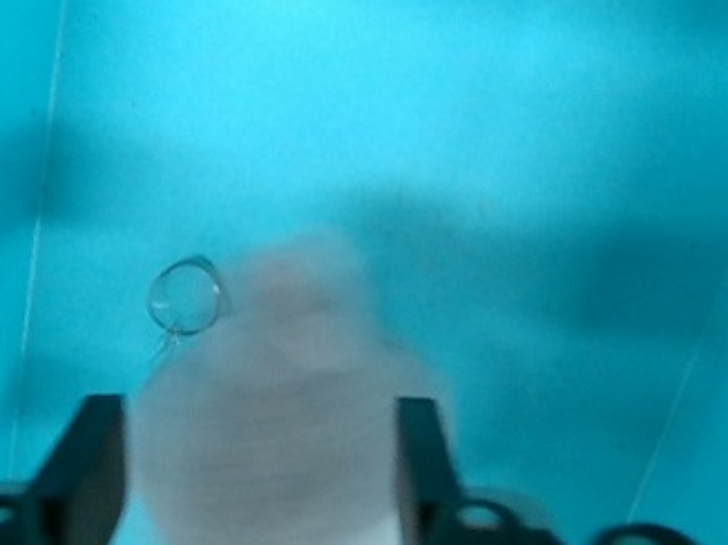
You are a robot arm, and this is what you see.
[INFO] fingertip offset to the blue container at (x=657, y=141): right 4 inches, up 2 inches, forward 4 inches
